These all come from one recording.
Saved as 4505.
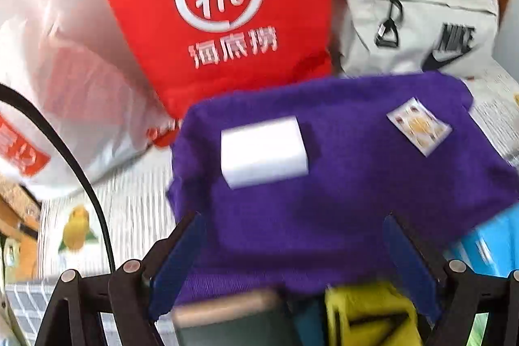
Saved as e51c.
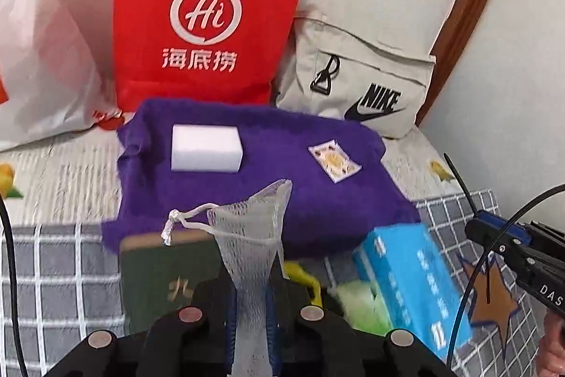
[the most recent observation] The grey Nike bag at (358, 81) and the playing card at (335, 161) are 0.136m apart.
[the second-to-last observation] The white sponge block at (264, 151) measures 0.080m across.
